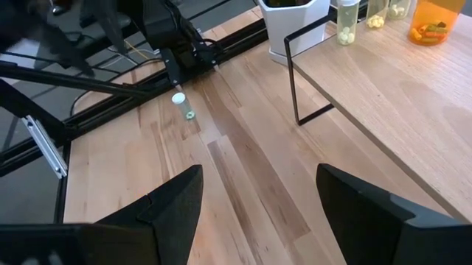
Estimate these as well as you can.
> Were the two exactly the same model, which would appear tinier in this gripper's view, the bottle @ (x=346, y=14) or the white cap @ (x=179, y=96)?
The white cap
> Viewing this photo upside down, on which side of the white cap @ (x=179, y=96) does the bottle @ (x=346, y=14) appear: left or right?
Left
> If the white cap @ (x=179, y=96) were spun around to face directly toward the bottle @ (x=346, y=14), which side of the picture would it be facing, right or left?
Right
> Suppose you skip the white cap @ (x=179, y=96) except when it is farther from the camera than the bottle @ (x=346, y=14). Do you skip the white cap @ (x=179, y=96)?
No
